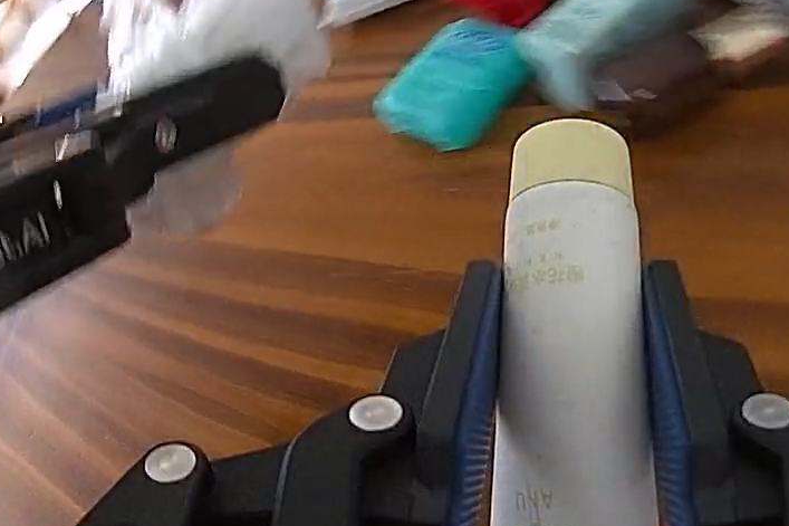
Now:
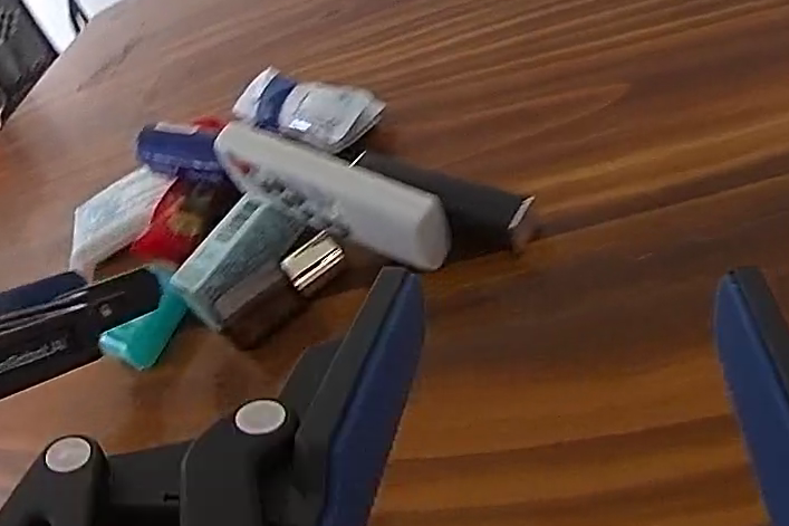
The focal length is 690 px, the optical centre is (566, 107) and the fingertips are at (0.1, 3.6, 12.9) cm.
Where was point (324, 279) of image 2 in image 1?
[749, 66]
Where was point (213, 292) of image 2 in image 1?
[596, 57]
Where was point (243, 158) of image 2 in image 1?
out of view
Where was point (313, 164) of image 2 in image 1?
out of view
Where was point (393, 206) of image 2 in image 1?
out of view
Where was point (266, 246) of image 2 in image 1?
[672, 14]
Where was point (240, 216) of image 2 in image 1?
out of view
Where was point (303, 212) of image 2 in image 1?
out of view
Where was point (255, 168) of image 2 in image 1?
out of view
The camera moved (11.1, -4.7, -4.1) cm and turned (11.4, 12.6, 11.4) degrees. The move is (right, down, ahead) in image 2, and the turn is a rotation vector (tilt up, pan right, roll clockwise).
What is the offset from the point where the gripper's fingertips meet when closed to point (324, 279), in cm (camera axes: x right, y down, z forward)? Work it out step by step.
Same point in image 1: (749, 66)
Lens distortion: too large to triangulate
Estimated depth ~ 26.0 cm
Right of the camera ~ -9.8 cm
Down from the camera ~ 6.9 cm
Offset = (right, down, depth) - fingertips = (-9.8, 6.9, 26.0) - (0.1, 3.6, 12.9) = (-9.9, 3.3, 13.1) cm
If I closed now, would that point be between the fingertips? no
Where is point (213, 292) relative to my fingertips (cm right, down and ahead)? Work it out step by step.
Same point in image 1: (596, 57)
Lens distortion: too large to triangulate
Estimated depth ~ 25.2 cm
Right of the camera ~ -14.7 cm
Down from the camera ~ 7.7 cm
Offset = (right, down, depth) - fingertips = (-14.7, 7.7, 25.2) - (0.1, 3.6, 12.9) = (-14.8, 4.1, 12.3) cm
If I closed now, would that point be between the fingertips? no
